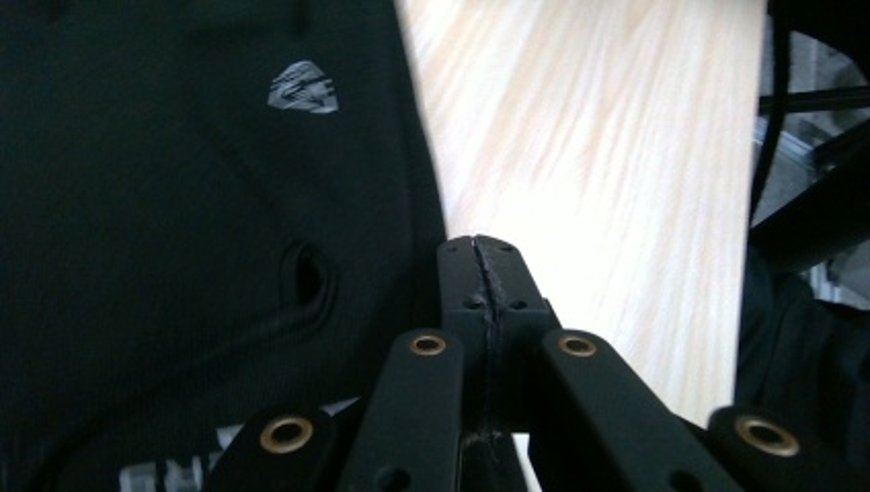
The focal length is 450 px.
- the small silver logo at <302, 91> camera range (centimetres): 13
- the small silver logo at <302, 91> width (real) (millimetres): 16
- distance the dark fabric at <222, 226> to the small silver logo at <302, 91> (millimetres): 50
